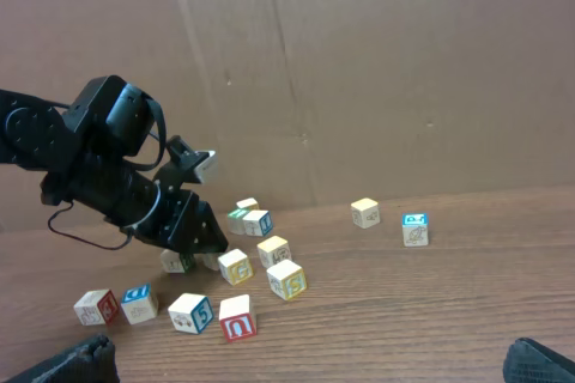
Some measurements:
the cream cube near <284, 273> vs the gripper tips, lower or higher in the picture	higher
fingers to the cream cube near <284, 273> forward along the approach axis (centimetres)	29.0
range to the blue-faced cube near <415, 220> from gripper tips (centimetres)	40.3
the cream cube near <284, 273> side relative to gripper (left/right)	left
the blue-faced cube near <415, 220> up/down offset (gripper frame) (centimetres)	13.6 down
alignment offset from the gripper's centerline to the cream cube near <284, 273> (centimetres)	4.1 left, then 16.6 down
